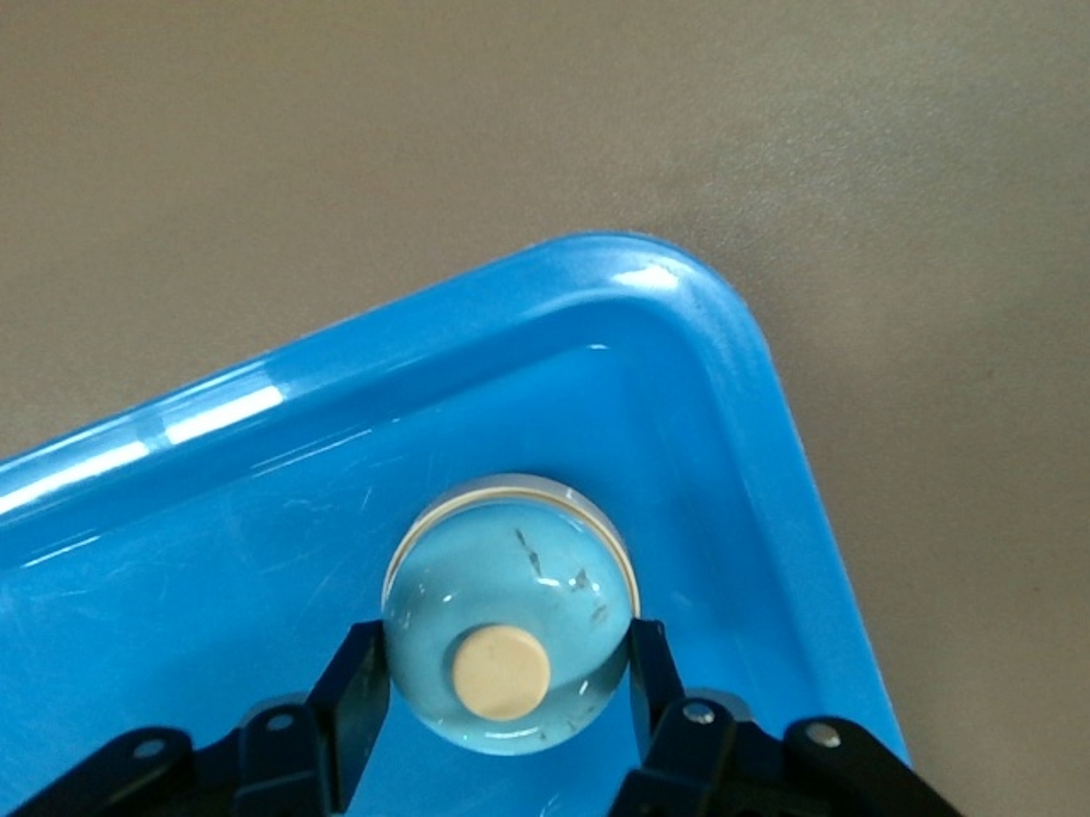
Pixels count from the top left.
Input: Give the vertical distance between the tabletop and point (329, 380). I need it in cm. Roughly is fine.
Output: 3
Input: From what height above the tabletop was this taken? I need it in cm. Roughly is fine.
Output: 17
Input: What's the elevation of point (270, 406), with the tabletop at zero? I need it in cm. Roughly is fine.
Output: 4
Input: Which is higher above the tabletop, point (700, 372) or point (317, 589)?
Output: point (700, 372)
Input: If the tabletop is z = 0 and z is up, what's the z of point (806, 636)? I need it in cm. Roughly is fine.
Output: 3
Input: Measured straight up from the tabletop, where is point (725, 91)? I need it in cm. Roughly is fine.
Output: 0
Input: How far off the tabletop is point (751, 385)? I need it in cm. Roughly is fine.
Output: 3
